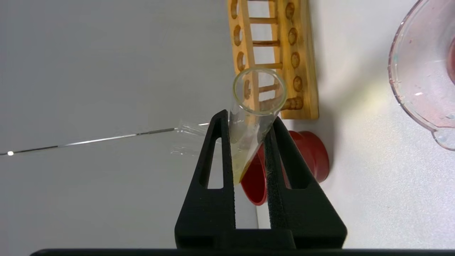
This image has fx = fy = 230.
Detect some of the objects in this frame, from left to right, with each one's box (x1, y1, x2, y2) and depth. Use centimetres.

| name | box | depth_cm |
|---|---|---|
| wooden test tube rack | [227, 0, 319, 119] | 28.2 |
| red cup | [241, 131, 330, 206] | 26.7 |
| clear plastic beaker | [388, 0, 455, 151] | 15.4 |

